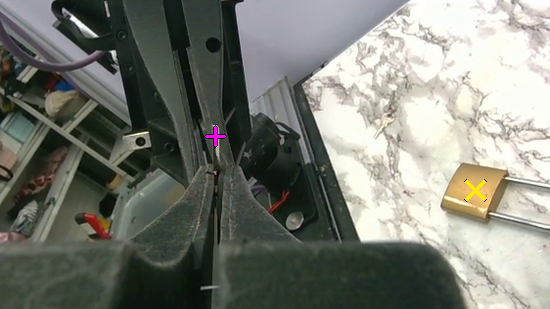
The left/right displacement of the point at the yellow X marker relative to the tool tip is 9.5 inches to the right.
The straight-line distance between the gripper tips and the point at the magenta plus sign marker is 0.9 inches.
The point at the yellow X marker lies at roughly 15.0 inches from the camera.
